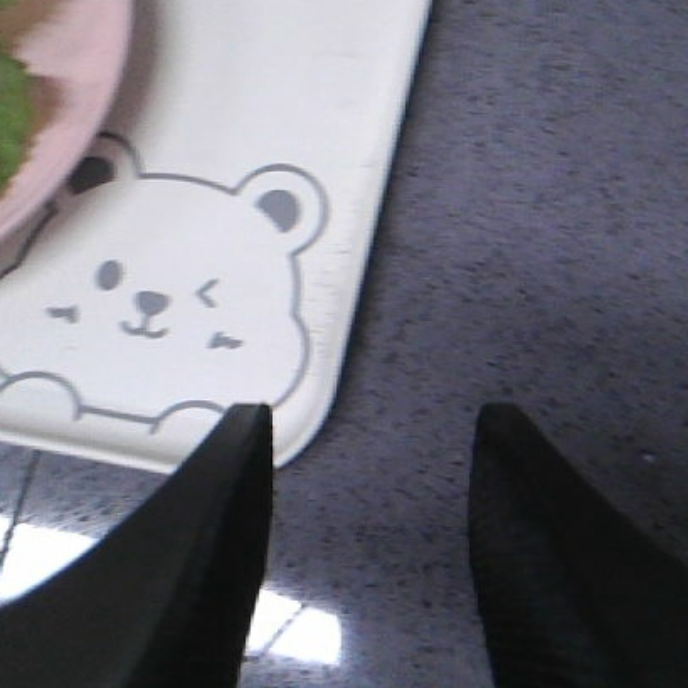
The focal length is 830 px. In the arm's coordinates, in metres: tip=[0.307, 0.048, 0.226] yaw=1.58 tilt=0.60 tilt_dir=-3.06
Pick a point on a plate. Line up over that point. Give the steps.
Plate: at (69, 24)
Where the gripper would land: (388, 457)
Error right in the picture ≈ -0.121 m
Error up in the picture ≈ 0.154 m
Picture right, in the arm's axes = (cos(yaw), sin(yaw)) = (cos(1.58), sin(1.58)) = (-0.009, 1.000)
Picture up, in the arm's axes = (-sin(yaw), cos(yaw)) = (-1.000, -0.009)
Move = error right × picture right + error up × picture up = -0.121 × (-0.009, 1.000) + 0.154 × (-1.000, -0.009) = (-0.153, -0.122) m
New position = tip + move = (0.307, 0.048) + (-0.153, -0.122) = (0.154, -0.074) m
Length of the move = √((-0.153)² + (-0.122)²) = 0.196 m
Lined up to begin with (within 0.02 m)? 0.196 ≥ 0.02, so no
